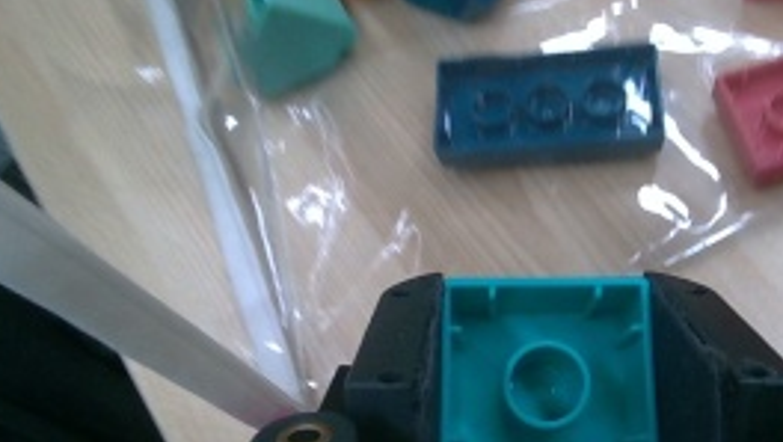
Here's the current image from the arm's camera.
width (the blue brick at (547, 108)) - 32 millimeters
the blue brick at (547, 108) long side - 64 millimeters
